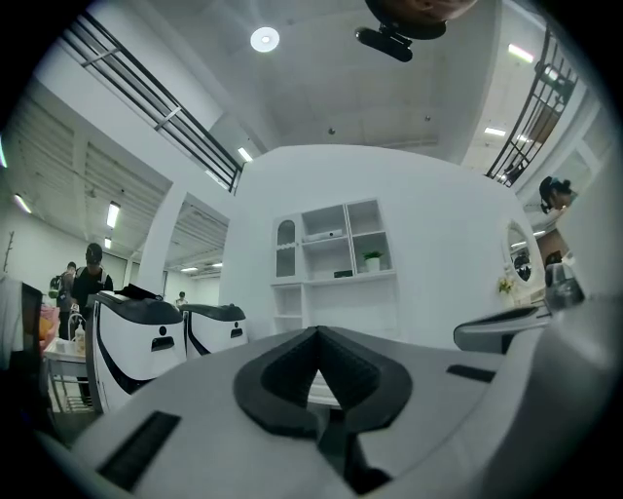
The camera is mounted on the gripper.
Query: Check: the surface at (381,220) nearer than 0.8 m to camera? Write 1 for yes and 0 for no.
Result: 0
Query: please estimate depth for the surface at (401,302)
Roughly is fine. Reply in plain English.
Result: Close to 0.87 m.
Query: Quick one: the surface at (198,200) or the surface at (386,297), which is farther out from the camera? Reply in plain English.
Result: The surface at (198,200) is farther.
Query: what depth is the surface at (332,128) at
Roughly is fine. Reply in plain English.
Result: 3.07 m or so.
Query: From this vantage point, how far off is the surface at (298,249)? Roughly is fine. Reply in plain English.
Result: The surface at (298,249) sits about 1.18 m away.
